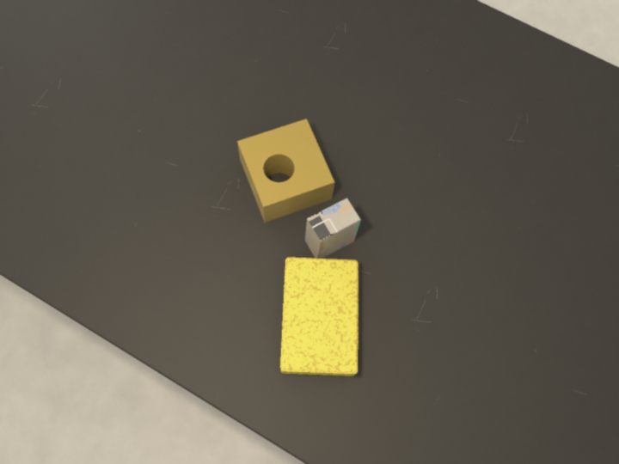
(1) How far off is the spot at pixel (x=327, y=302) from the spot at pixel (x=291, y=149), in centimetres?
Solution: 16.5
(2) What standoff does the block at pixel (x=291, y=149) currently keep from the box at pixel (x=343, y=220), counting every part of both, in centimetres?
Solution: 2.8
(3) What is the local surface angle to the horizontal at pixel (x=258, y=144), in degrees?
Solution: 0
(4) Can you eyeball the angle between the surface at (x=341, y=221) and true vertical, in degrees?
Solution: 90
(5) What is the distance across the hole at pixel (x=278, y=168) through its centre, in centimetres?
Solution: 3.2
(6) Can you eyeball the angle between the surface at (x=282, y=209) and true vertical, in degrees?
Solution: 0
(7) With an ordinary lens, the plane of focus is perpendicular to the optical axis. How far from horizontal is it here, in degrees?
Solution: 20
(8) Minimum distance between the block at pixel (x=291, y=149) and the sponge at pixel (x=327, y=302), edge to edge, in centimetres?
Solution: 5.3
